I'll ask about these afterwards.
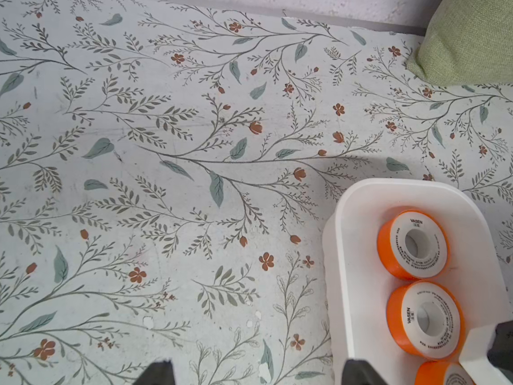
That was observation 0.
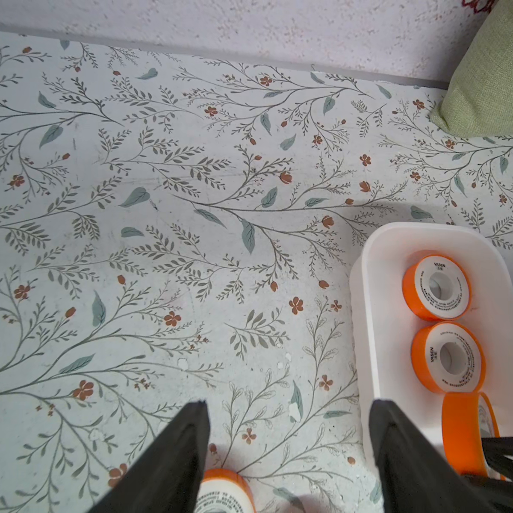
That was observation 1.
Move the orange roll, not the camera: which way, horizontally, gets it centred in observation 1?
left

